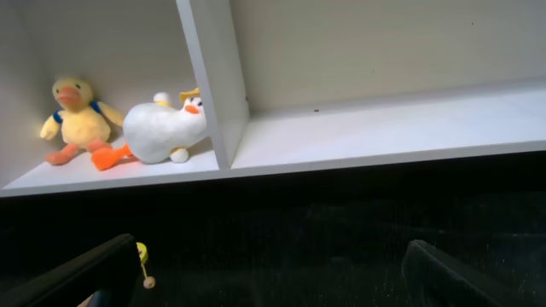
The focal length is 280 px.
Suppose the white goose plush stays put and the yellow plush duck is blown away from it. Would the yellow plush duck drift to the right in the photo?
no
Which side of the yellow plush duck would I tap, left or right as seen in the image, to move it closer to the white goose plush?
left
